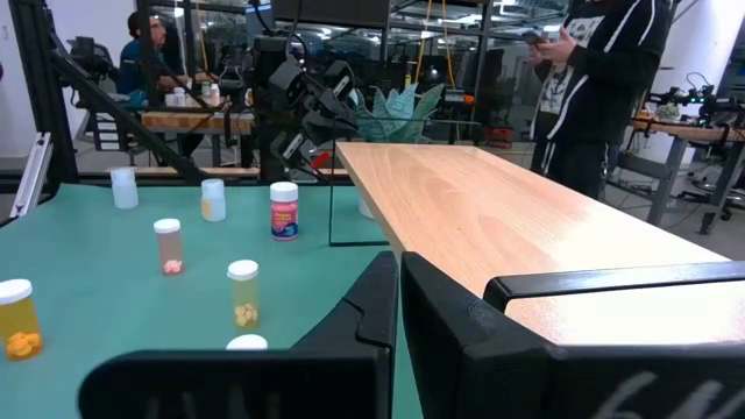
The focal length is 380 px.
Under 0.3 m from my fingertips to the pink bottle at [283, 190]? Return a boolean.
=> False
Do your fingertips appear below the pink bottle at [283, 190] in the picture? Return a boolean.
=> True
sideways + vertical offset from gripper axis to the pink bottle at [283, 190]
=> Left by 0.131 m; down by 0.105 m
